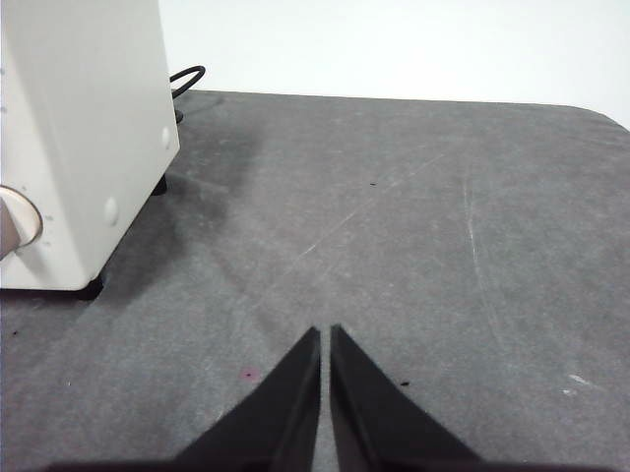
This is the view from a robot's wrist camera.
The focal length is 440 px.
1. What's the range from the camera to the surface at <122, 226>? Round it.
30 centimetres.
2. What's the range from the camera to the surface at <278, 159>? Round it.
49 centimetres.
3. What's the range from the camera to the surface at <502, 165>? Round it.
50 centimetres.
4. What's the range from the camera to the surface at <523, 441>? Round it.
23 centimetres.
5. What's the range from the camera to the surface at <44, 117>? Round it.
21 centimetres.
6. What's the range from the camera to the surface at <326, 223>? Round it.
39 centimetres.
